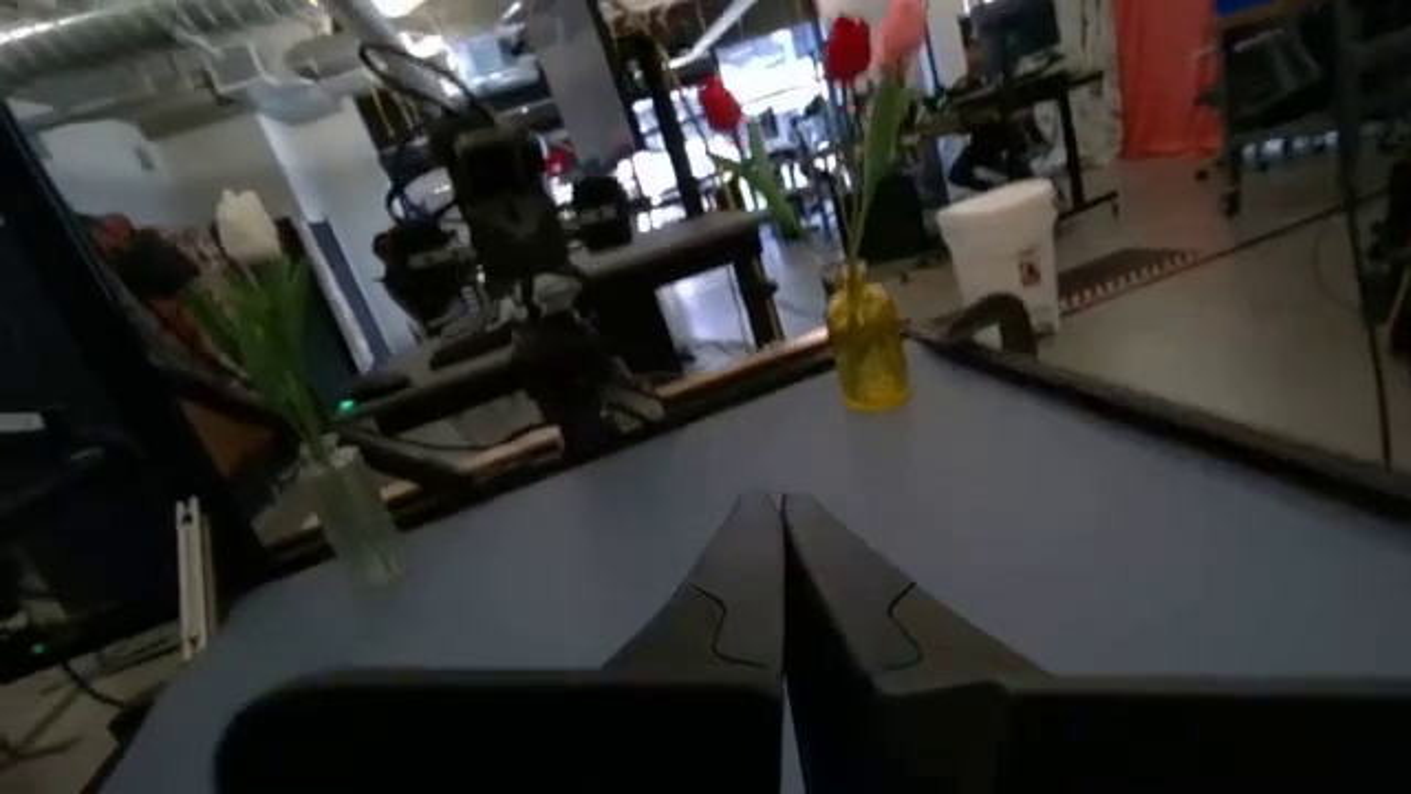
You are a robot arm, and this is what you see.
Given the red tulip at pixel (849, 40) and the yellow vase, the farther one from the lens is the yellow vase.
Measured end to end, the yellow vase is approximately 0.131m.
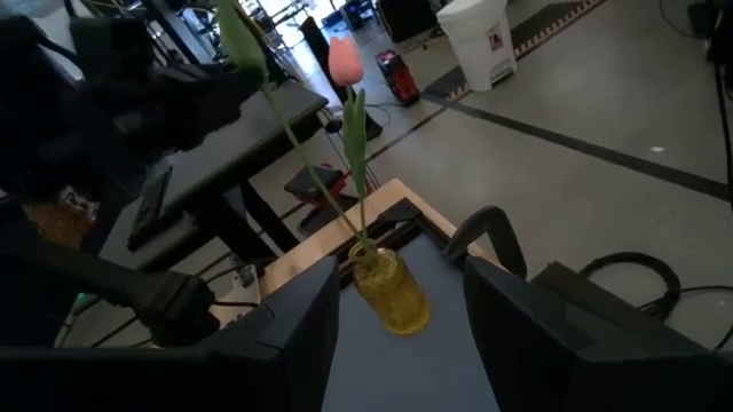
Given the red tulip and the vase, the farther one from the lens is the vase.
